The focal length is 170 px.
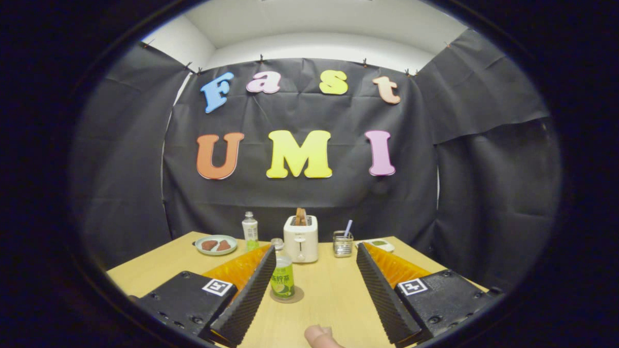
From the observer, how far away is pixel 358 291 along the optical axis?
358mm

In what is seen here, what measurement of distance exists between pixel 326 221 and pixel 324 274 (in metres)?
0.371

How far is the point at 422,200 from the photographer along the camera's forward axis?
2.720 ft

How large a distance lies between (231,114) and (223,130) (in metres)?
0.125

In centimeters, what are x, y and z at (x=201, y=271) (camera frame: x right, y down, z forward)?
(-37.3, 36.7, 36.3)

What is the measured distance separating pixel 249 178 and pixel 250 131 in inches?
11.72

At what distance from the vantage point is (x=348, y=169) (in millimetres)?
859

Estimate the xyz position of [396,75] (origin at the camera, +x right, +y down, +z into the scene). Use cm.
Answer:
(66.2, -90.3, 94.0)

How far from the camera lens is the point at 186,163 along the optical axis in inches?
31.46

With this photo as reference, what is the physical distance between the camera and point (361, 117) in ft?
2.933

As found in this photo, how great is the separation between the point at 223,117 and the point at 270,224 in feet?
2.508

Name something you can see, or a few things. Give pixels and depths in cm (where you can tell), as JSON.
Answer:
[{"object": "plate", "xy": [215, 245], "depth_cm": 59.0}, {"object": "white toaster", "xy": [301, 238], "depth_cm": 54.4}, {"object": "small clear bottle", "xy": [250, 231]}, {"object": "pale dish", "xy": [378, 243]}, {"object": "round coaster", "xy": [297, 295], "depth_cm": 34.5}, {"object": "table", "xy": [155, 269]}]

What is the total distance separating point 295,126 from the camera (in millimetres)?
885

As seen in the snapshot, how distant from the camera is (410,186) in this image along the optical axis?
0.856m

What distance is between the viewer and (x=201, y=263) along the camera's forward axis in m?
0.415
